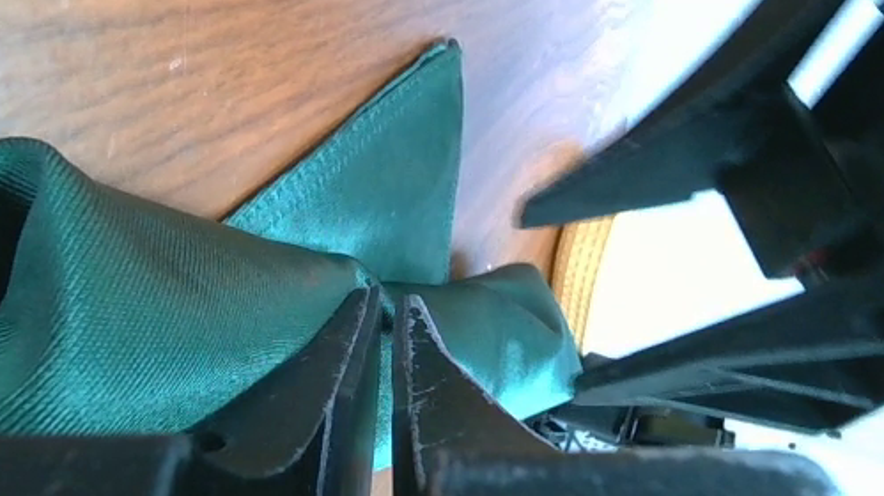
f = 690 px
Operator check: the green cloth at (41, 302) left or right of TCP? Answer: left
